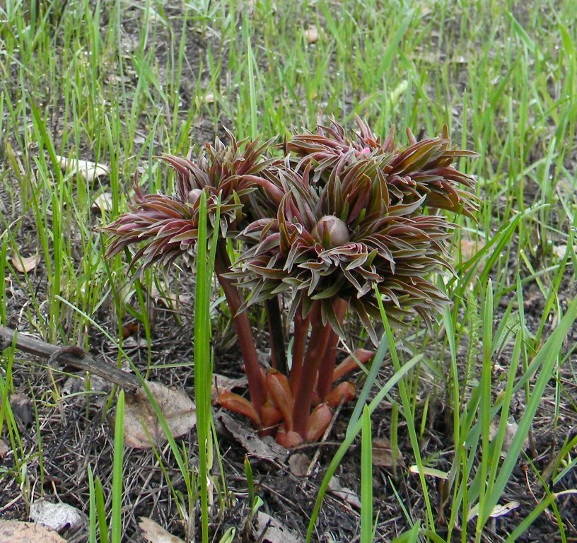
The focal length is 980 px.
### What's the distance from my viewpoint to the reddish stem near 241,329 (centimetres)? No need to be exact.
About 50 centimetres from the camera.

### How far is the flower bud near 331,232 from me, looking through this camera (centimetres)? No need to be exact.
About 44 centimetres.

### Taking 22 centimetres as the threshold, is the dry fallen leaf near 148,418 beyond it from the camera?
Yes

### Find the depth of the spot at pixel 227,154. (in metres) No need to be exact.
0.47 metres.

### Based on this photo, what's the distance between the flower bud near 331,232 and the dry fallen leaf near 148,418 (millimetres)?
I get 157 millimetres.

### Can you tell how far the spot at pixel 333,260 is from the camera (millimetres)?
It's roughly 427 millimetres from the lens.

